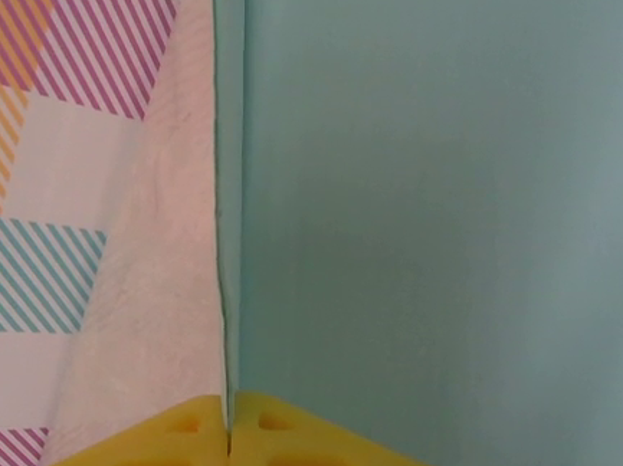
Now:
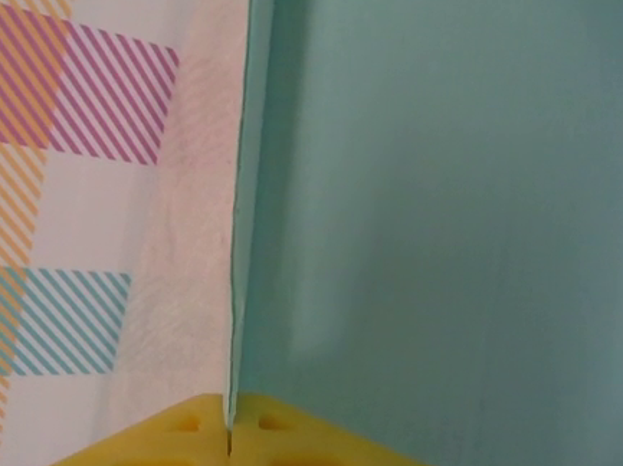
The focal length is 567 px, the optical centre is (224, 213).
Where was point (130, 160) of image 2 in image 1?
[116, 112]
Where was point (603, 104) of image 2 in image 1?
out of view
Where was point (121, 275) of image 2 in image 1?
[96, 233]
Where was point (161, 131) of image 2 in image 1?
[151, 85]
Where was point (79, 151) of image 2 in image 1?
[64, 97]
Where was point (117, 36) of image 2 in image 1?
out of view
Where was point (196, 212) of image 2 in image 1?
[189, 170]
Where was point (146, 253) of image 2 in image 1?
[126, 211]
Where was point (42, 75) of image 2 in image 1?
[31, 10]
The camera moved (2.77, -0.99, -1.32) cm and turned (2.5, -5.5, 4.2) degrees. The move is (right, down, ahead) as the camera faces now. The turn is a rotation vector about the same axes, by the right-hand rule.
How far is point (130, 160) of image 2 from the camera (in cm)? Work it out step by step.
In image 1: (116, 112)
Lens distortion: small
Without the rotation = (116, 112) rotated by (-2.5, 5.5, -4.2) degrees = (166, 145)
Shift in x = 166 - 130 = 36 px
Pixels from centre = 166 - 224 = -58 px
Depth = (focal length * move right - pixels from centre * move ahead) / shift = (567 * 2.77 - (-58) * (-1.32)) / 36 = (1570.59 - 76.56) / 36 = 1494.03 / 36 = 41.5 cm
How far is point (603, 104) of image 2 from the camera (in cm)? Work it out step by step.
In image 1: out of view, so can't triangulate
Depth ≈ 11.9 cm
